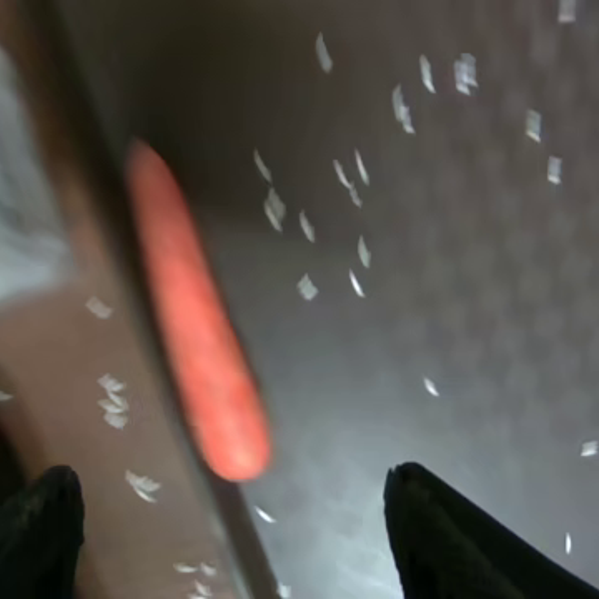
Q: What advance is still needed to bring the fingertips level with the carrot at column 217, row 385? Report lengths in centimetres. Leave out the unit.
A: 10.0
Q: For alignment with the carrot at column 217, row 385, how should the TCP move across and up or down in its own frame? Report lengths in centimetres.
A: 0.6 left, 4.7 down
